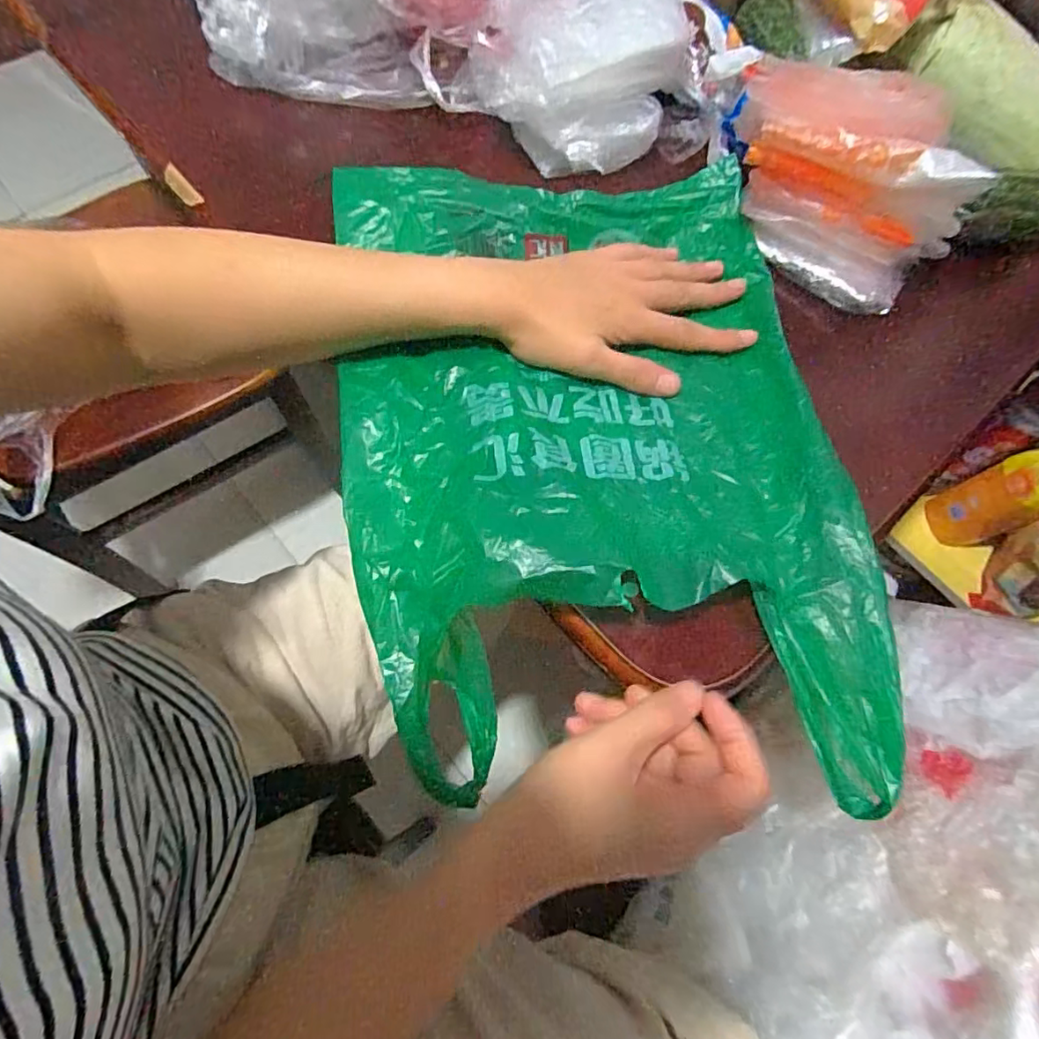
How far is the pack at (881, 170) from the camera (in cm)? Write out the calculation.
Edges: (747, 178), (995, 178)
True size ~ 16.1 cm
Apparent size = 995 - 747 = 248 px
Focal length ~ 560 px
Distance = focal length * true size / apparent size = 560 * 16.1 / 248 = 36.4 cm
